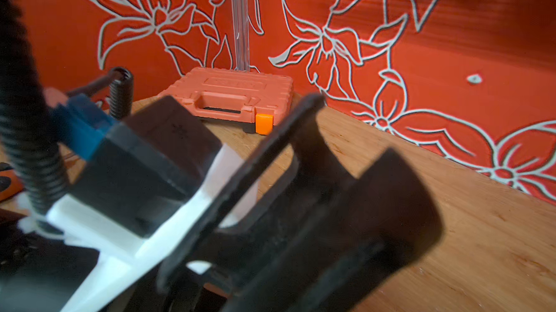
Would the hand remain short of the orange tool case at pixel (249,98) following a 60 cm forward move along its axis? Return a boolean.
false
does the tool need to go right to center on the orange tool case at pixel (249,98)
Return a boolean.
false
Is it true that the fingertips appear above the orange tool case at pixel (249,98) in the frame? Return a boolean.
false
